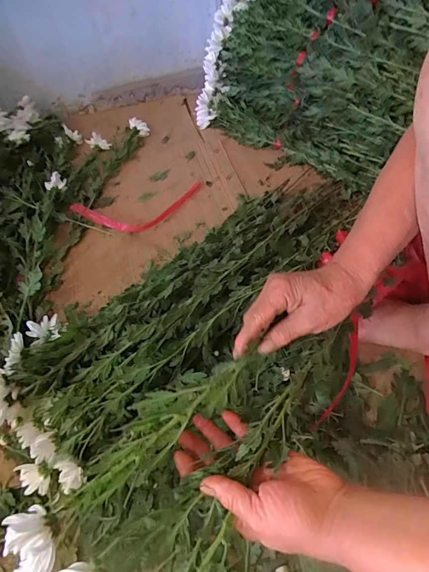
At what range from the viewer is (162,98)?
113.2cm

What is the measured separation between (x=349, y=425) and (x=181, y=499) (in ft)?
0.874

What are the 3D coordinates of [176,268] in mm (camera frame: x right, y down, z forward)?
(-66, -31, 632)

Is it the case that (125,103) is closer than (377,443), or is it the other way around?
(377,443)

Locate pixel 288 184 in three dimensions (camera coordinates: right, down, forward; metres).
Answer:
(0.165, -0.226, 0.802)

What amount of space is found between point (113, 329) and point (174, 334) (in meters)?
0.095

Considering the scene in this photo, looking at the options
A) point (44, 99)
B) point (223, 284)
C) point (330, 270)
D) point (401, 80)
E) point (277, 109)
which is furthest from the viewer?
point (44, 99)

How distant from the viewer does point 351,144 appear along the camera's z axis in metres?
0.793

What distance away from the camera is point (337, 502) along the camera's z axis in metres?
0.290

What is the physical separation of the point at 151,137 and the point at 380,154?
575mm

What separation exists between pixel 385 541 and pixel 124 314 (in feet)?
1.412

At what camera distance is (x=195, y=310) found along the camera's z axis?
56.0 centimetres

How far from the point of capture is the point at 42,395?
0.498m

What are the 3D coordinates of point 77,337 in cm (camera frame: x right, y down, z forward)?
(-20.6, 7.8, 54.2)

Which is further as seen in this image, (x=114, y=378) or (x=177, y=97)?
(x=177, y=97)

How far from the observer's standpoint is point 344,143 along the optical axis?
31.70 inches

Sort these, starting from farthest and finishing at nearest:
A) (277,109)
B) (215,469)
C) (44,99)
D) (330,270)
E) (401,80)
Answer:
(44,99) → (277,109) → (401,80) → (330,270) → (215,469)

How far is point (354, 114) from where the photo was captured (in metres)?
0.772

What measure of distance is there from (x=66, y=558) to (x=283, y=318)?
0.377 m

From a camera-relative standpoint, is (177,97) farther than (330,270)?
Yes

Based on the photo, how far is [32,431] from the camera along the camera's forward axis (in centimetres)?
48.6

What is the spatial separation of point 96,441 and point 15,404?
12.3cm

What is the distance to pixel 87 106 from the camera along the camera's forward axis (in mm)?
1104
